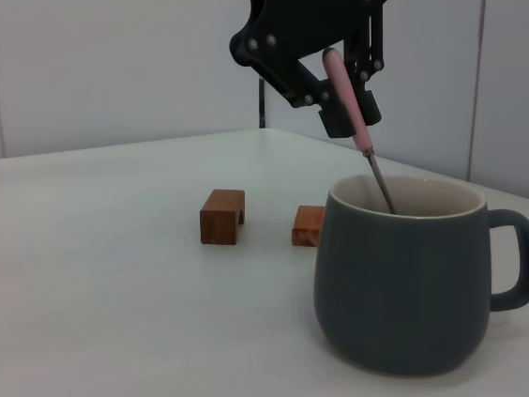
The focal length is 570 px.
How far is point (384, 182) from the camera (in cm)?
33.4
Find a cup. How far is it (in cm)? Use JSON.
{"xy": [404, 300], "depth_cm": 27.1}
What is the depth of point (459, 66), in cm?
61.8
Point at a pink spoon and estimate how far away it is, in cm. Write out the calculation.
Position in the image: (336, 70)
Endpoints: (328, 49), (380, 190)
Span in pixels = sqrt((380 - 328)^2 + (190 - 49)^2) = 150 px
True span ≈ 8.8 cm
Distance from the camera = focal length * true span / span in pixels = 570 * 8.8 / 150 = 33.4 cm
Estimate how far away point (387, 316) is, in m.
0.28
